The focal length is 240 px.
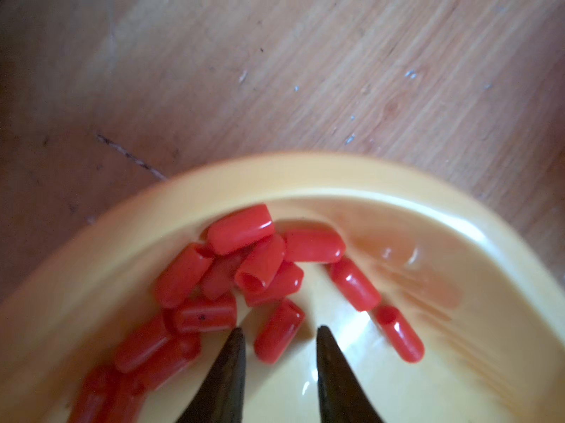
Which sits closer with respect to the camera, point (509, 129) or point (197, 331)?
point (197, 331)

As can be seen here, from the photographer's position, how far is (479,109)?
10.4cm

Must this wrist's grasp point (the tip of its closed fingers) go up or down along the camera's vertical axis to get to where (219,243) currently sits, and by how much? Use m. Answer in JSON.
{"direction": "up", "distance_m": 0.038}

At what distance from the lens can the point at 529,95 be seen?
10.7 cm

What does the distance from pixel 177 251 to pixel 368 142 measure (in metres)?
0.084

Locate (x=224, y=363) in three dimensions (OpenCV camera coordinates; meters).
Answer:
(-0.019, 0.045, 0.077)

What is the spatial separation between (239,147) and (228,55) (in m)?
0.032

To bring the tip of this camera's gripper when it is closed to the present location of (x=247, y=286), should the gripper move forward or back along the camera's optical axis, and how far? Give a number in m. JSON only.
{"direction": "back", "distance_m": 0.018}

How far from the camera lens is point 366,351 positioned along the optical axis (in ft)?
0.353

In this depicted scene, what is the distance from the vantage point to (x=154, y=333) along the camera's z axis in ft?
0.273

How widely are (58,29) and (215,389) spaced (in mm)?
120

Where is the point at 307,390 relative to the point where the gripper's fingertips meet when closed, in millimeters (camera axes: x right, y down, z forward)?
(12, 25, 9)

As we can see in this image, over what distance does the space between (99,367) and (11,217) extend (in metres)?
0.059

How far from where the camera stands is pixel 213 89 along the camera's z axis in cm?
8.7

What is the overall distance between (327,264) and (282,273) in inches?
0.86

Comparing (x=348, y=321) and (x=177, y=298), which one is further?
(x=348, y=321)

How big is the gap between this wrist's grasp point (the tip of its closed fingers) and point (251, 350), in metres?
0.013

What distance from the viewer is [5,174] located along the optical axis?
3.16 inches

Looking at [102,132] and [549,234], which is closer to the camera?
[102,132]

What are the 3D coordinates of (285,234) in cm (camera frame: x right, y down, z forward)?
(0.1, 0.8, 9.0)

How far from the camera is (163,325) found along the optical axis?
0.084 meters

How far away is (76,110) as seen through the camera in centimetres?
8.1

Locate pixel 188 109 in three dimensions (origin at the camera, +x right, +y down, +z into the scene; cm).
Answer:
(-3.5, -3.6, 8.7)

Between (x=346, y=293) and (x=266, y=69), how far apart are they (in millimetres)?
88

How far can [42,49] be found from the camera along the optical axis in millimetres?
78
